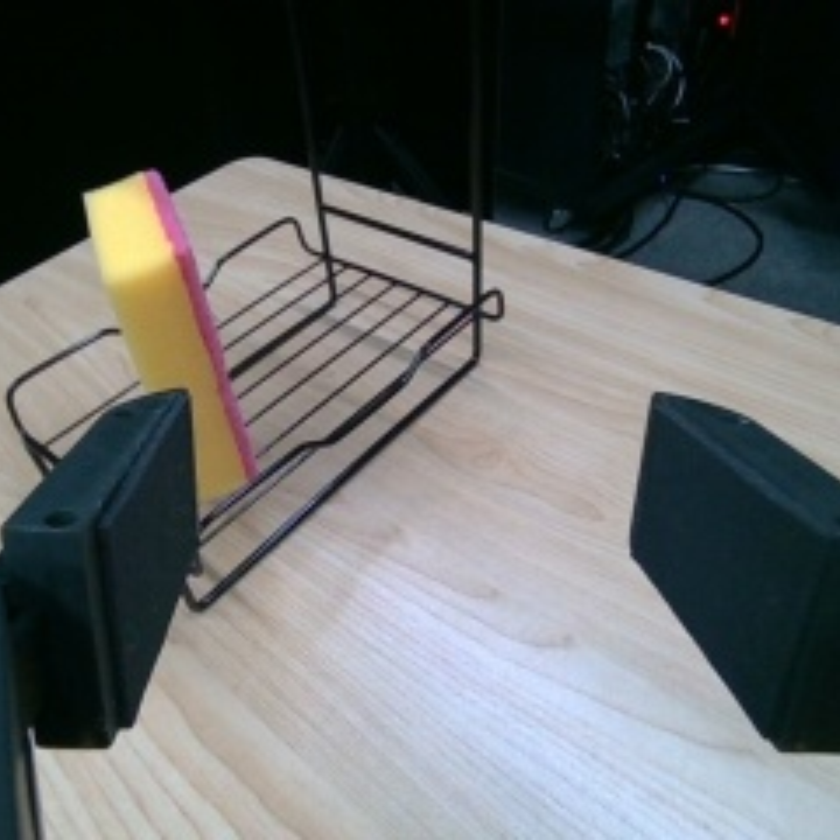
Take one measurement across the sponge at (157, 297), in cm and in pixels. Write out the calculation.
Physical span: about 12.3 cm
Endpoints: (119, 183), (223, 495)
Apparent span = sqrt((223 - 119)^2 + (495 - 183)^2) = 329 px
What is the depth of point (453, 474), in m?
0.35
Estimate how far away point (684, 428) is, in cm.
9.3
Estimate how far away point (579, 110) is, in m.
1.43
